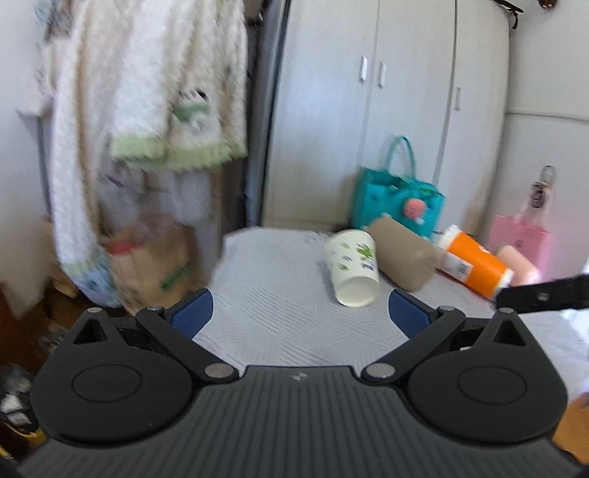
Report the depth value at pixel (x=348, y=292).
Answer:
approximately 0.307 meters
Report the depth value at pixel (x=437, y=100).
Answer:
approximately 0.896 meters
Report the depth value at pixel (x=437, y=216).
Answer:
approximately 0.860 meters
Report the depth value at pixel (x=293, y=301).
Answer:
approximately 0.314 meters
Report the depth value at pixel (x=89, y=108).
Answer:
approximately 0.527 meters
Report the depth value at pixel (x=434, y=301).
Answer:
approximately 0.343 meters
